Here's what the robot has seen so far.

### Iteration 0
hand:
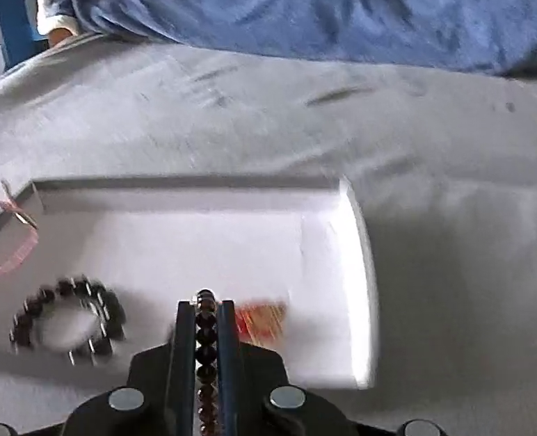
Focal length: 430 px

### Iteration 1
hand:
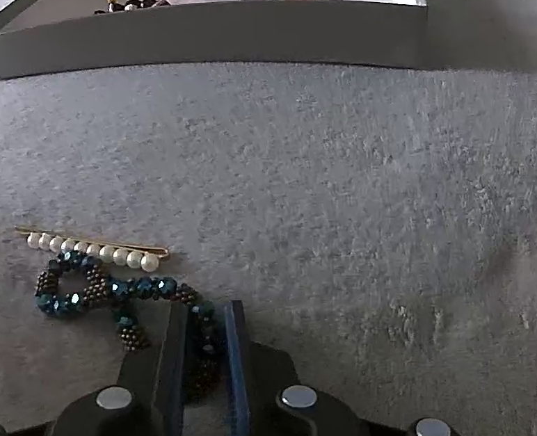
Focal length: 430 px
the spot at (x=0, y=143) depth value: 19.6 cm
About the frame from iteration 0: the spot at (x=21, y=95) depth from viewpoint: 64.8 cm
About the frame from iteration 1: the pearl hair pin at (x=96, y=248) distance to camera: 14.2 cm
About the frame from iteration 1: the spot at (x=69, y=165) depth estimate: 17.8 cm
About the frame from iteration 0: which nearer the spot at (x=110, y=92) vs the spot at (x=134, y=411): The spot at (x=134, y=411)
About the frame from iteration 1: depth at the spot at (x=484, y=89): 19.9 cm
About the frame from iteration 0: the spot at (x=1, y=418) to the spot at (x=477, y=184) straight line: 46.3 cm
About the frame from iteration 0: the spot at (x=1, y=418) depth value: 20.3 cm
